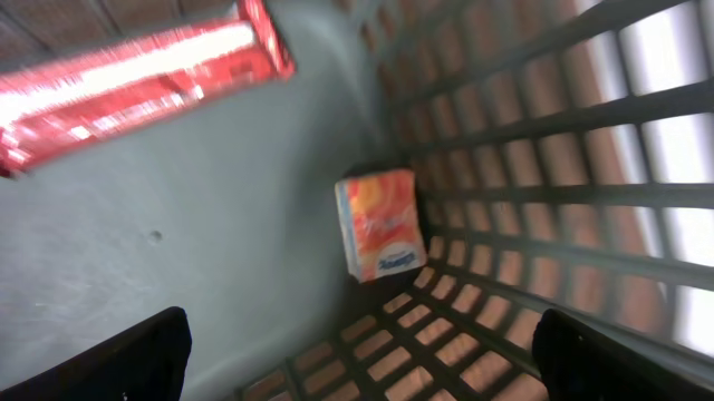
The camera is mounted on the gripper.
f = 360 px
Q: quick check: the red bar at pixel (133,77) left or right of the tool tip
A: left
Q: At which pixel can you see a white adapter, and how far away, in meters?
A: I can't spot any white adapter.
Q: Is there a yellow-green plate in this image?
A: nope
